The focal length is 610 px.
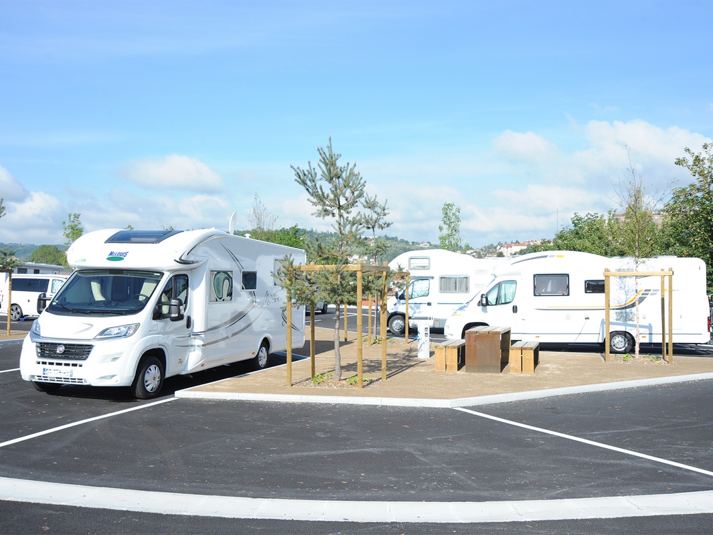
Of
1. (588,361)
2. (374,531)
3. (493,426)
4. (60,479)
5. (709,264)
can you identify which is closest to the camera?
(374,531)

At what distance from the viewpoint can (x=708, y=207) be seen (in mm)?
26492

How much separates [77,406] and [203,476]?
437 centimetres

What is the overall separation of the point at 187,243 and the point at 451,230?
29.5 m

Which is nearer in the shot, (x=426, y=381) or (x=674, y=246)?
(x=426, y=381)

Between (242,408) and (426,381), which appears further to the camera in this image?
(426,381)

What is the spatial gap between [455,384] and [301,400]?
3.20m

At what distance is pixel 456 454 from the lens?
23.0 feet

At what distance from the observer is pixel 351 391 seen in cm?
1063

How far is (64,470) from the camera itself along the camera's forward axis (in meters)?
6.34

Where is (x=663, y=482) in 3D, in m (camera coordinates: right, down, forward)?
(3.06, 2.15, 6.12)

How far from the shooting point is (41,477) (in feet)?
20.0

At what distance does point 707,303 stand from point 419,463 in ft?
43.8

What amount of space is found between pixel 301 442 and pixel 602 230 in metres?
40.4

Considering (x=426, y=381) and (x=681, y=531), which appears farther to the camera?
(x=426, y=381)

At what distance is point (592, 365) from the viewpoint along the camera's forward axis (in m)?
14.2

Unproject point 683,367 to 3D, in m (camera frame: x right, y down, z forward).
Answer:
(7.32, 2.25, 13.73)

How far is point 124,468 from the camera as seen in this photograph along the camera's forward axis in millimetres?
6427

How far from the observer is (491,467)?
657 centimetres

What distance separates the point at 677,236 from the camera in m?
28.8

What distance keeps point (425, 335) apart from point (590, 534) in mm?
10822

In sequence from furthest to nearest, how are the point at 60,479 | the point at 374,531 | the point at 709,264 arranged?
the point at 709,264
the point at 60,479
the point at 374,531

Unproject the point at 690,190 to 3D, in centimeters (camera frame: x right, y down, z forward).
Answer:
(1465, -338, 2688)
